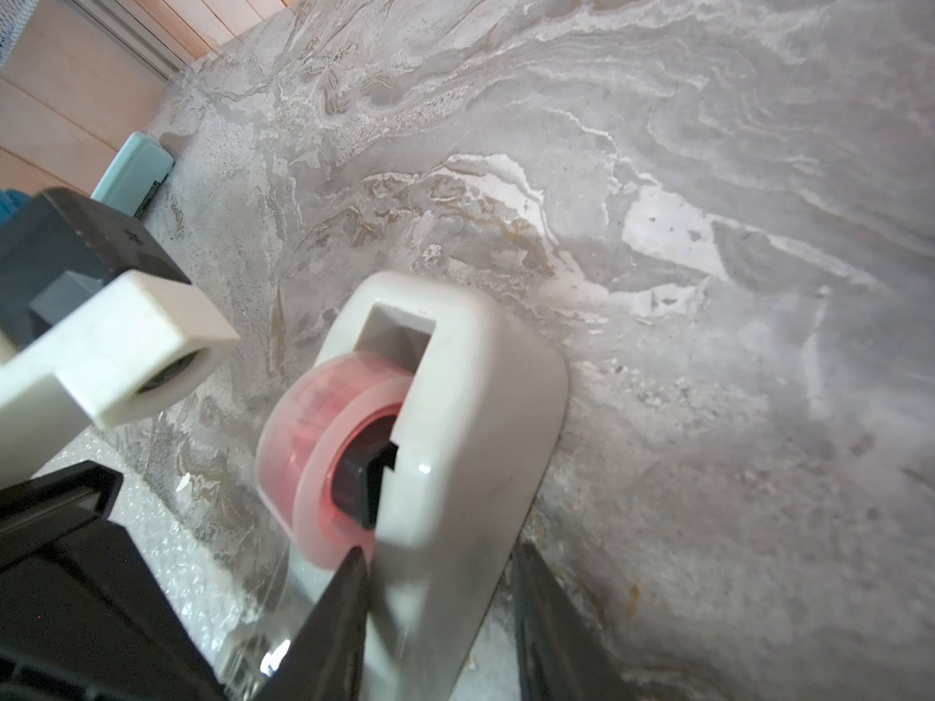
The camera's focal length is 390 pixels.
What is the distance that the fingertips are from the grey tape dispenser located at <454, 425>? (in centimetres) Leave out the unit. 4
